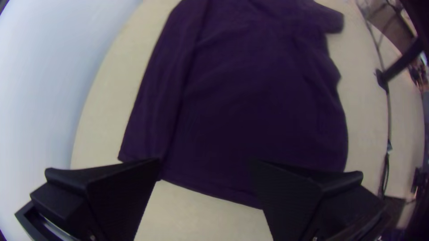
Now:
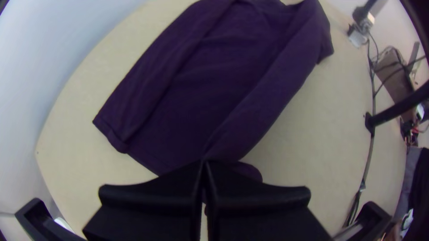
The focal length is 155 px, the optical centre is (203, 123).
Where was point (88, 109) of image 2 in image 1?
[109, 146]
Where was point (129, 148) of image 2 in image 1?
[162, 174]
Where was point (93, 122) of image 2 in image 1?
[118, 158]
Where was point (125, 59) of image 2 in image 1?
[127, 87]
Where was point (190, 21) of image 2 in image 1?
[177, 29]
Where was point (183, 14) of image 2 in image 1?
[168, 24]
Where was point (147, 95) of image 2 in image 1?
[162, 118]
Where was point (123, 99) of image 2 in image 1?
[140, 128]
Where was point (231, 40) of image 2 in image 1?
[225, 36]
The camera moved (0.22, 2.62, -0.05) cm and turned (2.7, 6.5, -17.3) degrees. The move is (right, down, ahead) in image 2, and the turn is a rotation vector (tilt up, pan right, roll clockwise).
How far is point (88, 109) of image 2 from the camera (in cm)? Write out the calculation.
Match in image 1: (109, 146)
Lens distortion: too large to triangulate
Depth by eye ≈ 27.0 cm
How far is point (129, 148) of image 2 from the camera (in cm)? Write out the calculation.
Match in image 1: (162, 174)
Lens distortion: too large to triangulate
Depth by eye ≈ 23.2 cm
